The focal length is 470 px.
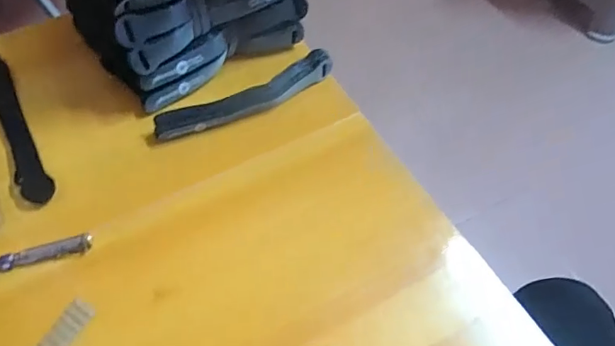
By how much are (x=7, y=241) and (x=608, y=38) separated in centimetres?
166.6

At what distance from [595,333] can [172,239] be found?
376 mm

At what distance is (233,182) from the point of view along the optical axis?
16.35 inches

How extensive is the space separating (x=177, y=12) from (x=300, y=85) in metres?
0.144

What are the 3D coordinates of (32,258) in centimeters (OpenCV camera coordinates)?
(-23.5, 7.2, 37.5)

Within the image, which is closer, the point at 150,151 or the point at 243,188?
the point at 243,188

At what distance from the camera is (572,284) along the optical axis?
1.470ft

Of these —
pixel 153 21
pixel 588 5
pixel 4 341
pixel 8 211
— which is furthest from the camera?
pixel 588 5

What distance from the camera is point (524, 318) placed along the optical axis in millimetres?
388

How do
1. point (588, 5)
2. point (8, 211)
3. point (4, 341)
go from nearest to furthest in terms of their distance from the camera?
point (4, 341)
point (8, 211)
point (588, 5)

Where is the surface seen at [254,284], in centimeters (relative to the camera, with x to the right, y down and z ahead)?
(-4.4, 9.2, 37.8)

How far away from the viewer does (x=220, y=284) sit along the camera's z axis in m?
0.378

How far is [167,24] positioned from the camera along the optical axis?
1.473 feet

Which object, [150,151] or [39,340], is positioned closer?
[39,340]

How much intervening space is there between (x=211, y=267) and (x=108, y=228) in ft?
0.335

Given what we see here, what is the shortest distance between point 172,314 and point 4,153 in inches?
9.39

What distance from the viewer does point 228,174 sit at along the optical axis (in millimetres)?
420

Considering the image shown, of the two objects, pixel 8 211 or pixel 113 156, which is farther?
pixel 113 156

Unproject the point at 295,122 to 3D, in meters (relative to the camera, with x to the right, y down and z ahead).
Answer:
(-0.015, -0.057, 0.529)

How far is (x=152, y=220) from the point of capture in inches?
15.77

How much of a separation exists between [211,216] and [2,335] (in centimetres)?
19.1

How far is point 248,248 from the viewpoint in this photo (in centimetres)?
39.1

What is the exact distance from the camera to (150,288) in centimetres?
37.5
